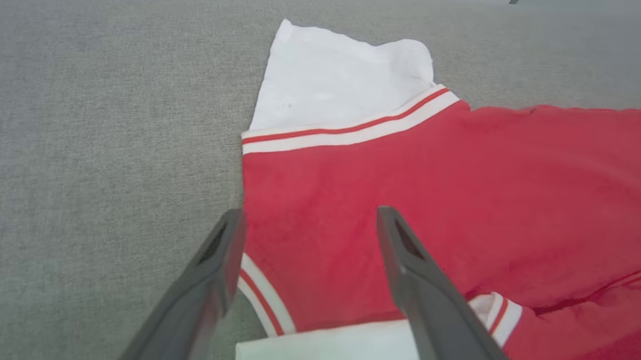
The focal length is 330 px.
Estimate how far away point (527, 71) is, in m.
0.320
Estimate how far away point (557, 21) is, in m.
0.395
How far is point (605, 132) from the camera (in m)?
0.278
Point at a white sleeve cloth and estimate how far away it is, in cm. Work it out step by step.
Location: (339, 79)
Endpoints: (264, 74), (411, 98)
Size in the image = sqrt((411 - 264)^2 + (98 - 74)^2) = 149 px
True size ≈ 11.7 cm
Distance from the camera = focal length * true size / size in the image = 330 * 11.7 / 149 = 25.9 cm
